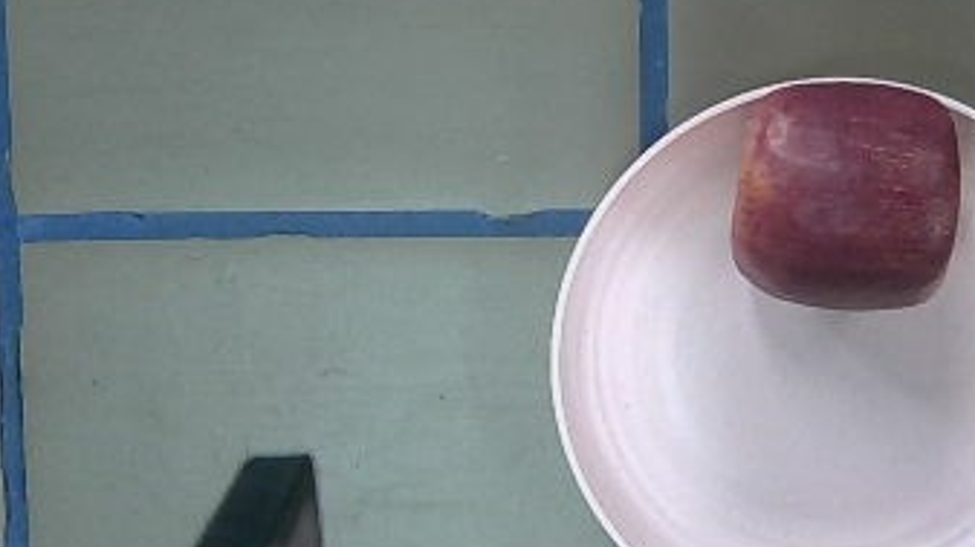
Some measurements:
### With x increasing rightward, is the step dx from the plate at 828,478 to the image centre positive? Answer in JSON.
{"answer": "no"}

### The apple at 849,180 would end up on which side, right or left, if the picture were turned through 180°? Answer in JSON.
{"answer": "left"}

